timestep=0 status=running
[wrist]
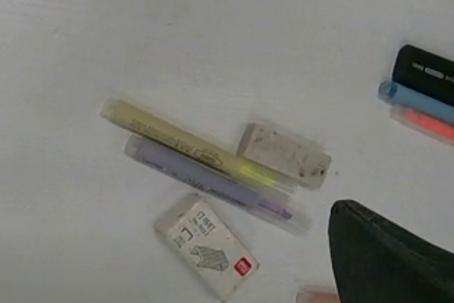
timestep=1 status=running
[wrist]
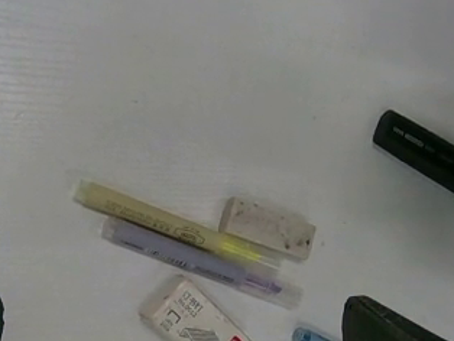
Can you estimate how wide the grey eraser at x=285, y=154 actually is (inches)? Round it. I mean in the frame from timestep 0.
1 in.

